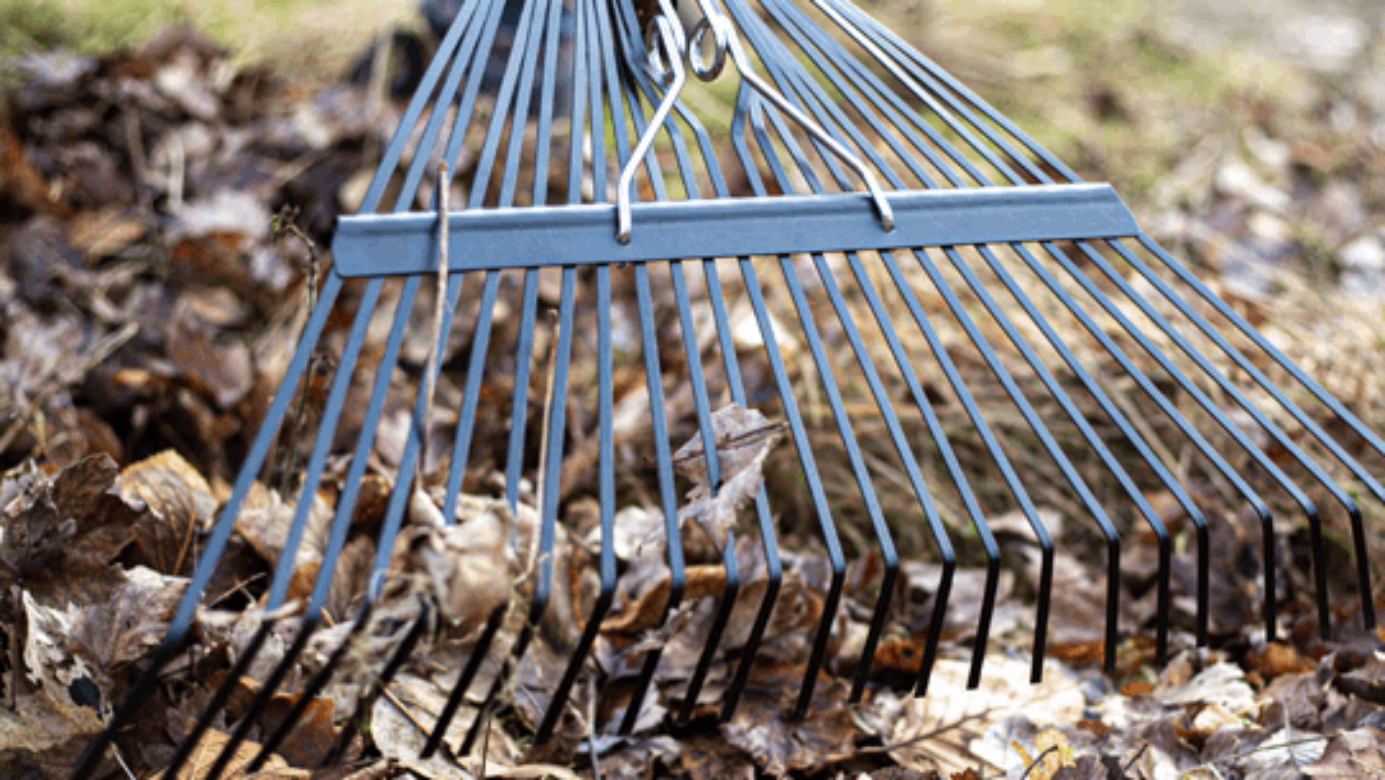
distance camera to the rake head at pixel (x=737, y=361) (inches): 29.1
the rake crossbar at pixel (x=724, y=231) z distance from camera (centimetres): 66.1
